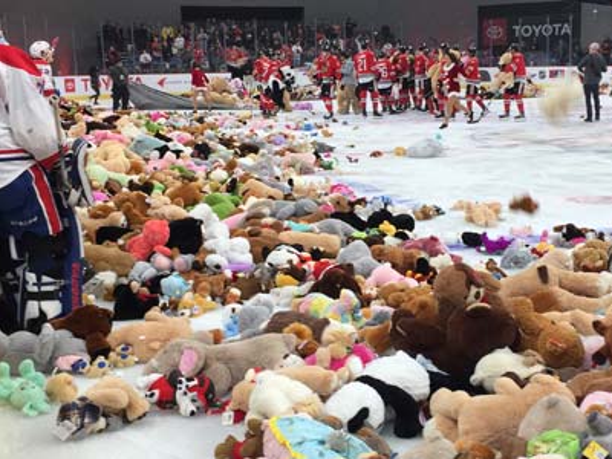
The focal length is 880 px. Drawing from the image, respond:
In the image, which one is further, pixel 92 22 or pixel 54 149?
pixel 92 22

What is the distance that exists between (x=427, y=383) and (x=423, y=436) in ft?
0.68

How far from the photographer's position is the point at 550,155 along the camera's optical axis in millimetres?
10937

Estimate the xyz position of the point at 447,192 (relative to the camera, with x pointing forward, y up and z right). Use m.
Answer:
(8.24, 0.35, 1.33)

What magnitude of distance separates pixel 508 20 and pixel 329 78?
1112 cm

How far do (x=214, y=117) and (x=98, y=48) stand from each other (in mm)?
11271

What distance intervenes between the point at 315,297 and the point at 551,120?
1179 centimetres

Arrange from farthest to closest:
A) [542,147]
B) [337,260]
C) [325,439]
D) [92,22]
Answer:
[92,22], [542,147], [337,260], [325,439]

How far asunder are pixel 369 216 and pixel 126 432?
11.4 ft

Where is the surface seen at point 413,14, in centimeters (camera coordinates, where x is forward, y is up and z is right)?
(3267, 800, 401)

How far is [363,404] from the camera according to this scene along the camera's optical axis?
9.45ft

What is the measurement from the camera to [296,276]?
4.63 m

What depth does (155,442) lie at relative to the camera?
116 inches

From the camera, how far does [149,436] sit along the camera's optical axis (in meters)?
2.99

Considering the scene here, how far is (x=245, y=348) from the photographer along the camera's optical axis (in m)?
3.37

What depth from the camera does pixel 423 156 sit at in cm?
1093

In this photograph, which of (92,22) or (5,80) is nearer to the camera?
(5,80)

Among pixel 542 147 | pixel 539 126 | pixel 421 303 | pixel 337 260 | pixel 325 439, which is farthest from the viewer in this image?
pixel 539 126

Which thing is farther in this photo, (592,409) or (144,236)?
(144,236)

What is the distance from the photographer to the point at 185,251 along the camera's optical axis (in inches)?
206

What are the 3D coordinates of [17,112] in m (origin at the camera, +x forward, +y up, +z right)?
(3.58, 0.48, -1.17)

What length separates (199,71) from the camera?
20810 mm

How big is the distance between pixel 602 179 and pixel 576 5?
67.9ft
